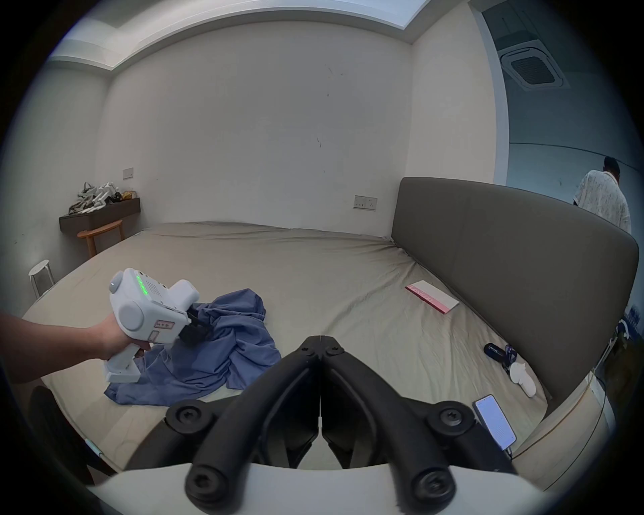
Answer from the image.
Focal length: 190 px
<question>what depth is point (453, 134) at
I need it in m. Format: JSON</question>
<answer>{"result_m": 0.742}</answer>
<question>Quick one: depth of the shirt at (237, 342), in m? Format: JSON</question>
<answer>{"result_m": 0.362}</answer>
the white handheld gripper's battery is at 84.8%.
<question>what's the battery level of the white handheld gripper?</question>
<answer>the white handheld gripper's battery is at 84.8%.</answer>
<question>What distance is point (381, 116) from the camera at, in m? Format: JSON</question>
<answer>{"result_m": 1.127}</answer>
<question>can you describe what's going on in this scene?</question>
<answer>someone's hand is holding a white gripper device over a crumpled blue piece of fabric on a bed with a beige sheet. the bed has a grey headboard, with a phone and a few small items lying near it. another person is visible in the background on the right, and there's a small shelf with stuff on it at the left.</answer>
<question>What's the depth to point (208, 170), in m? Format: JSON</question>
<answer>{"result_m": 1.176}</answer>
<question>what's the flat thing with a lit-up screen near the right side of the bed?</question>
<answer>it looks like a smartphone.</answer>
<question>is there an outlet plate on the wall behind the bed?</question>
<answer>yes, there's an outlet plate on the wall near the headboard.</answer>
